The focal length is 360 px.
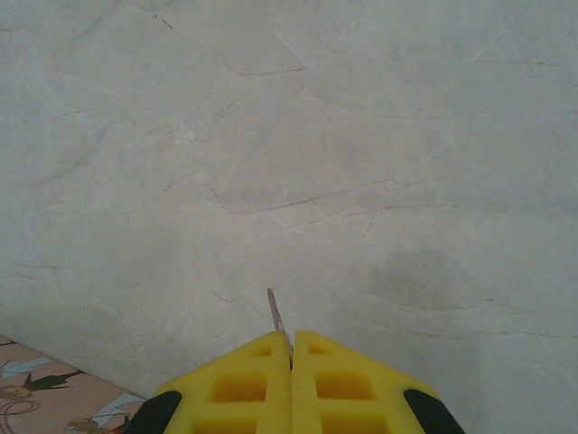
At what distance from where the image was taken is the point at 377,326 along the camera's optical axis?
0.451ft

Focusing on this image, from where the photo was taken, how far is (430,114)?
0.143 meters

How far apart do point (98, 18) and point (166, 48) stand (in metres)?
0.060

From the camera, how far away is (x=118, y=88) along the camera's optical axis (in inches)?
7.86

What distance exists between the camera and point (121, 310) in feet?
0.577

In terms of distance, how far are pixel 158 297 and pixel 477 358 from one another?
13.7cm

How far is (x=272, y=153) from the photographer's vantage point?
0.535ft

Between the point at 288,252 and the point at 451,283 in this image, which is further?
the point at 288,252

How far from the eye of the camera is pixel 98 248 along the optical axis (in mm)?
186

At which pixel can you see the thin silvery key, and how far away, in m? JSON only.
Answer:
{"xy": [275, 312], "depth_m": 0.148}

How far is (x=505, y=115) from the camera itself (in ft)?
0.441

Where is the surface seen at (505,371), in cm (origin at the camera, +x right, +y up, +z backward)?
(7.7, -5.3, -12.2)

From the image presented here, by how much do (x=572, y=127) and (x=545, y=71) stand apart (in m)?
0.024

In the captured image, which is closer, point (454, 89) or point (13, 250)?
point (454, 89)

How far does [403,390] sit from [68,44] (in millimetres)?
261

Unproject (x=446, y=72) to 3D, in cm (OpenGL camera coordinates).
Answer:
(6.6, 5.9, -14.4)

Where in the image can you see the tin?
(36, 393)

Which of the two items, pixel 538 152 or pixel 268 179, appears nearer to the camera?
pixel 538 152

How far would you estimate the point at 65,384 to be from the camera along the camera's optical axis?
16.1 cm
